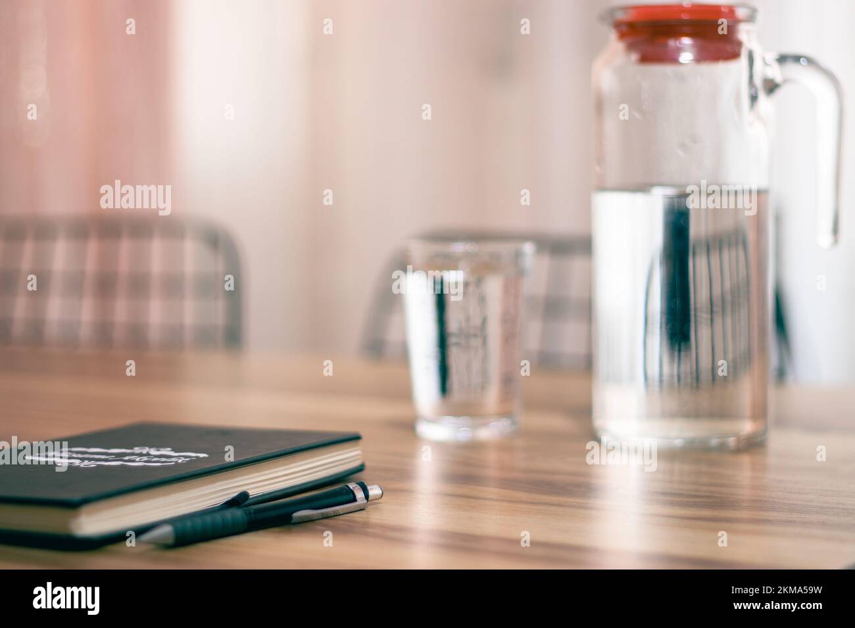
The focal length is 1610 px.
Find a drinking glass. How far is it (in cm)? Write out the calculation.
Position in the image: (465, 335)
Edge pixels: (464, 439), (465, 239)
Span in the image = sqrt((465 - 464)**2 + (439 - 239)**2) = 200 px
True span ~ 11.7 cm
Depth = focal length * true span / span in the image = 1610 * 11.7 / 200 = 94.2 cm
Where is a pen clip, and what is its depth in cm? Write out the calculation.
Position in the image: (333, 508)
Edge pixels: (291, 522), (364, 496)
Span in the image = sqrt((364 - 291)**2 + (522 - 496)**2) = 77 px
True span ~ 3.7 cm
Depth = focal length * true span / span in the image = 1610 * 3.7 / 77 = 77.4 cm
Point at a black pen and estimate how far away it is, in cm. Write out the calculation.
Position in the image: (264, 514)
Edge pixels: (139, 540), (382, 491)
Span in the image = sqrt((382 - 139)**2 + (540 - 491)**2) = 248 px
True span ~ 11.3 cm
Depth = focal length * true span / span in the image = 1610 * 11.3 / 248 = 73.4 cm
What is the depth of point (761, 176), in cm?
89.3
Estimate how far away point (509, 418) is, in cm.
95.8
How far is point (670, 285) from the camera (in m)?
0.88
